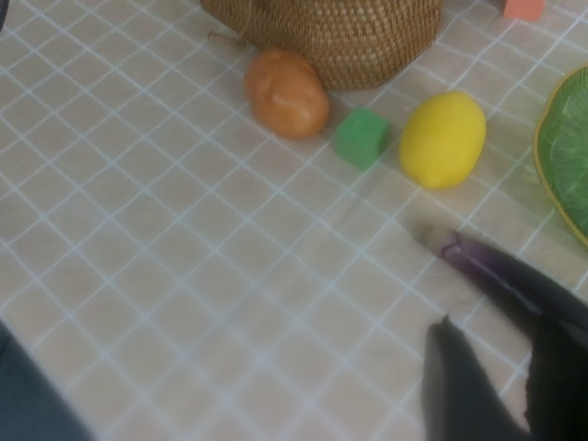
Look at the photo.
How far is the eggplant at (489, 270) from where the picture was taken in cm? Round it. 42 cm.
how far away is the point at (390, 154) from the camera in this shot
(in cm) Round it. 52 cm.
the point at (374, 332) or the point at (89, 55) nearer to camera The point at (374, 332).
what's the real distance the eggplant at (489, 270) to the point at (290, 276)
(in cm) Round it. 15 cm.
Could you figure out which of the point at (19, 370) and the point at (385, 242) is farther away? The point at (19, 370).
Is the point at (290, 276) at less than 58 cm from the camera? Yes.
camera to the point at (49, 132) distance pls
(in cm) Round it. 55 cm.
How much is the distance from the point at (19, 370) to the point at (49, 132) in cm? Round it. 84 cm.
